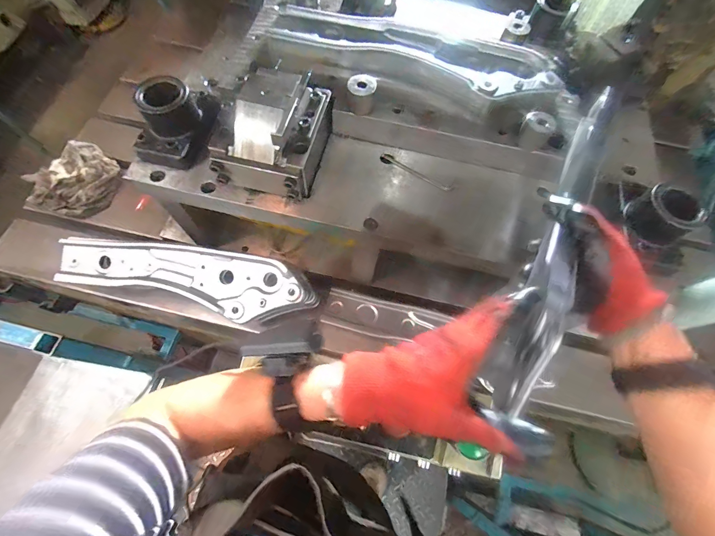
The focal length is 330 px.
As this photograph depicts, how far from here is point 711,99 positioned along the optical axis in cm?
159.6

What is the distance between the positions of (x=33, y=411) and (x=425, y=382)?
3.946 ft

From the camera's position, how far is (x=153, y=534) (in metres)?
0.212

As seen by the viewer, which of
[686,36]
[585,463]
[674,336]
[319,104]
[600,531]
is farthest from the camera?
[585,463]

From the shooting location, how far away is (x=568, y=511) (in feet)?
4.653

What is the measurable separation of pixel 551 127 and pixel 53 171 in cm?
90.2

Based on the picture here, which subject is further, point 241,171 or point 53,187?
point 53,187

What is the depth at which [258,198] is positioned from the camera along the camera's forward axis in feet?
1.551

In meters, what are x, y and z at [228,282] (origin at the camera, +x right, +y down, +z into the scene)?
(-0.220, 0.025, 0.562)

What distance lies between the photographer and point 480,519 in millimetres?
1351

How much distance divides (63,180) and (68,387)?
25.67 inches

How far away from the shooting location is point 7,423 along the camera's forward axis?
88.7cm

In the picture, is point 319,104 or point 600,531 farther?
point 600,531

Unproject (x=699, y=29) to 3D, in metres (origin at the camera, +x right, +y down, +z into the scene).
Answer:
(0.760, -0.530, 0.732)

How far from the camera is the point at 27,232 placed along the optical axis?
0.659 meters

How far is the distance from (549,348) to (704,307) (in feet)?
1.711

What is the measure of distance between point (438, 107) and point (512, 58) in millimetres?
143

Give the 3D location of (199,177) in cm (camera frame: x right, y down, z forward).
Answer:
(-22.8, -13.0, 47.5)

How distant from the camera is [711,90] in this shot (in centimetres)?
157.4

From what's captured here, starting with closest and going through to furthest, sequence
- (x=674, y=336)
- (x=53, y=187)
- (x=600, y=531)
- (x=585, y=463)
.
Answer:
(x=674, y=336) < (x=53, y=187) < (x=600, y=531) < (x=585, y=463)

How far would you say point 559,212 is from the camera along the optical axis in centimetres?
32.3

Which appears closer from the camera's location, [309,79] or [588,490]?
[309,79]

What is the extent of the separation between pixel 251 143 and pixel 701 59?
108.0 centimetres
